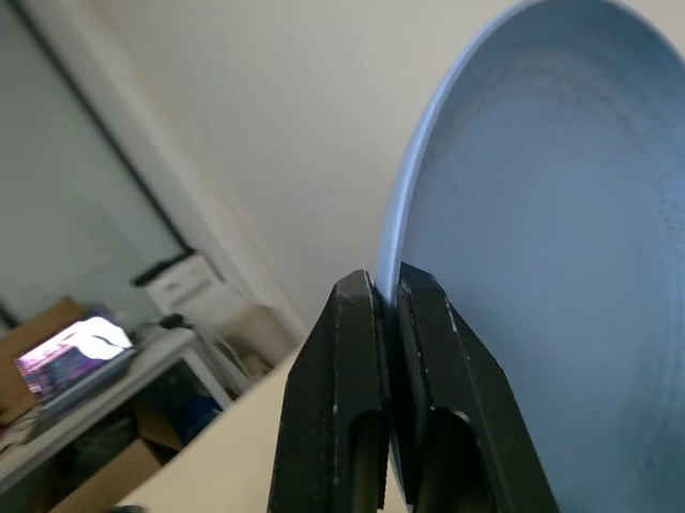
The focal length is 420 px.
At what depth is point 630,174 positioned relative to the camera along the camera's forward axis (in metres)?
0.166

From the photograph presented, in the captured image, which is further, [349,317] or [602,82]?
[602,82]

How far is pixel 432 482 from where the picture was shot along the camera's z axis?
0.214 ft

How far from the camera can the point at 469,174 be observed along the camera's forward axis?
12.3 centimetres

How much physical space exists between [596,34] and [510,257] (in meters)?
0.079

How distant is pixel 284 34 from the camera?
33.44 inches

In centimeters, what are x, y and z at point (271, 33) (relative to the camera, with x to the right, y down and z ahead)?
(-13.6, -45.9, 86.6)

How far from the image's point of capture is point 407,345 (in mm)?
71

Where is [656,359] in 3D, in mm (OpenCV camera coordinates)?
(127, 41, 167)

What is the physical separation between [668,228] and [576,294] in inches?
2.38

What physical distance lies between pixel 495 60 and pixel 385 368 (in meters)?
0.096

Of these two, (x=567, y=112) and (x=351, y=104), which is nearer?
(x=567, y=112)

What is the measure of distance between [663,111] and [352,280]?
15.5 cm

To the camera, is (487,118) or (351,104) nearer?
(487,118)

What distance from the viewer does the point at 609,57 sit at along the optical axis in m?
0.145

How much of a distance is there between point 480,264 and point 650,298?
9.9 cm

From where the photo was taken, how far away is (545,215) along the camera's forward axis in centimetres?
14.4

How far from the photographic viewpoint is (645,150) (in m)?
0.166

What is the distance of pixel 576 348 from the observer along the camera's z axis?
0.493ft

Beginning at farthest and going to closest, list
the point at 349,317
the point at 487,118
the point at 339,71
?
the point at 339,71
the point at 487,118
the point at 349,317

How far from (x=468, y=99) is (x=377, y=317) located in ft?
0.245

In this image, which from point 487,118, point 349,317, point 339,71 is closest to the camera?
point 349,317

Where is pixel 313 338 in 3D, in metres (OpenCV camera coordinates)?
(-0.004, 0.014, 0.072)
